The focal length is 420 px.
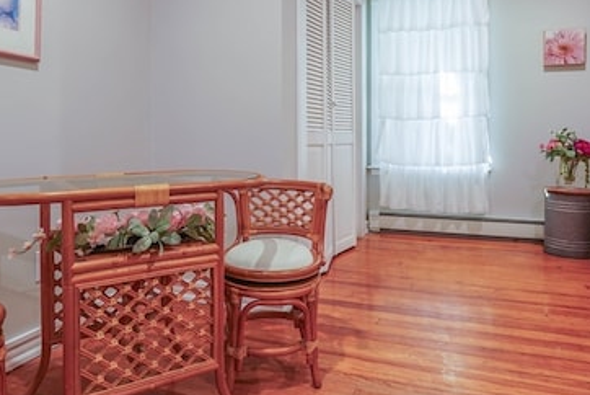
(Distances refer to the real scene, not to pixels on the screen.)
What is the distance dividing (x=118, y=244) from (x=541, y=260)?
3143mm

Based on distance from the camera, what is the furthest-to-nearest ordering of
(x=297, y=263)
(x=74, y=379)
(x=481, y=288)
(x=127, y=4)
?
(x=481, y=288)
(x=127, y=4)
(x=297, y=263)
(x=74, y=379)

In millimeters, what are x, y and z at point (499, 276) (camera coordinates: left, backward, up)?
(-1349, -2857, -507)

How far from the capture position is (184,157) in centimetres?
227

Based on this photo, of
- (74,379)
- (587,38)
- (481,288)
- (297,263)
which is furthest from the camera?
(587,38)

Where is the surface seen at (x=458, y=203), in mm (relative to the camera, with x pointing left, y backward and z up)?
(-1492, -3873, -34)

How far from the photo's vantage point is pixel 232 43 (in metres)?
2.11

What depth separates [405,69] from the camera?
3844 millimetres

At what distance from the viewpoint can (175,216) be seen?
1286 mm

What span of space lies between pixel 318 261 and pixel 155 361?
0.63 meters

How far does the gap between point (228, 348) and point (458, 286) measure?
5.54ft

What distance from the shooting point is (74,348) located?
3.76ft

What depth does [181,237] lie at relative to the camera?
130cm

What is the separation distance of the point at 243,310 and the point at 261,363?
404 mm

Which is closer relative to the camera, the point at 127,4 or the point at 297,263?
the point at 297,263

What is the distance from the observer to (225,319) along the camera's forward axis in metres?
1.47

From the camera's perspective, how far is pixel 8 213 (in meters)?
1.64

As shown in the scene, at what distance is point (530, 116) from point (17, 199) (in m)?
3.94

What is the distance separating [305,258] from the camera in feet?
5.08

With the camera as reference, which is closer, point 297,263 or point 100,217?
point 100,217

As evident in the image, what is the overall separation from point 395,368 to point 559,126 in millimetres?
2982

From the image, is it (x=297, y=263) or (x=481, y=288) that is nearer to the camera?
(x=297, y=263)

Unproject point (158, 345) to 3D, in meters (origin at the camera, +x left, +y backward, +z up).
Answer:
(0.41, -1.28, -0.43)
